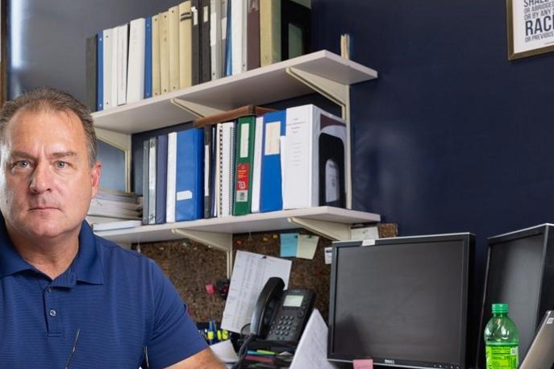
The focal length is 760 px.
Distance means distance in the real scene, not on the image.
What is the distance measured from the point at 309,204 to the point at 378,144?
30 cm

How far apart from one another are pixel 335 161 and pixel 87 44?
4.24 feet

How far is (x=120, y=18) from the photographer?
3153 mm

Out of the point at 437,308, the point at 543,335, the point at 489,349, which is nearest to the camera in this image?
the point at 543,335

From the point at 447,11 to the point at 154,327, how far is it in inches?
50.2

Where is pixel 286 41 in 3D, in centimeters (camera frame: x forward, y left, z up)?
(238, -2, 43)

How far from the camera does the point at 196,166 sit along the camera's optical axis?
2.49 meters

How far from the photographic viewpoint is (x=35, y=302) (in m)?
1.34

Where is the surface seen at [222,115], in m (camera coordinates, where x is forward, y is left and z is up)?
(2.51, 0.18, 0.22)

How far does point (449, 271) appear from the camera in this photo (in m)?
1.99

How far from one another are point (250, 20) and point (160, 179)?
61cm

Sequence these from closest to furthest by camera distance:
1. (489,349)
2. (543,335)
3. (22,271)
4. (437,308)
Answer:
(543,335), (22,271), (489,349), (437,308)

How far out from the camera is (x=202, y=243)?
2635 millimetres

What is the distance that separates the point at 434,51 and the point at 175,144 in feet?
2.81

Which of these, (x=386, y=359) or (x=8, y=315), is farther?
(x=386, y=359)

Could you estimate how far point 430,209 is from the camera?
2.19 meters

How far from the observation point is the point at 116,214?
2.71m

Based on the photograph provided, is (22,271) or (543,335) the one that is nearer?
(543,335)

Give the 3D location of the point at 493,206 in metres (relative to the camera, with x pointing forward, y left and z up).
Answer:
(2.08, -0.55, -0.06)

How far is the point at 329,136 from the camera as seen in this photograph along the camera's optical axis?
2287 mm

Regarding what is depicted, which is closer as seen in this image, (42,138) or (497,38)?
(42,138)

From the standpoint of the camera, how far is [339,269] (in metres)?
2.24

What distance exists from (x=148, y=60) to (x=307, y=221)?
2.91 feet
